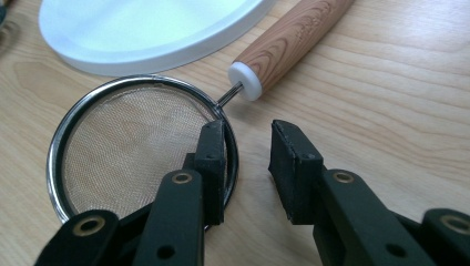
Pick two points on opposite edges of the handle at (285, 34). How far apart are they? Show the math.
True size: about 2.3 cm
Opposite edges: (275, 24), (304, 54)
Apparent size = sqrt((304 - 275)^2 + (54 - 24)^2) = 42 px
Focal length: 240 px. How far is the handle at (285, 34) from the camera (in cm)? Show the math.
Depth = focal length * true size / apparent size = 240 * 2.3 / 42 = 13.1 cm
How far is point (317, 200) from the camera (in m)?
0.07
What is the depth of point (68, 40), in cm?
17.3
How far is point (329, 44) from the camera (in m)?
0.14
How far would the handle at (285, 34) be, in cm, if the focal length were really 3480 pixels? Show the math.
Depth = focal length * true size / apparent size = 3480 * 2.3 / 42 = 190.6 cm
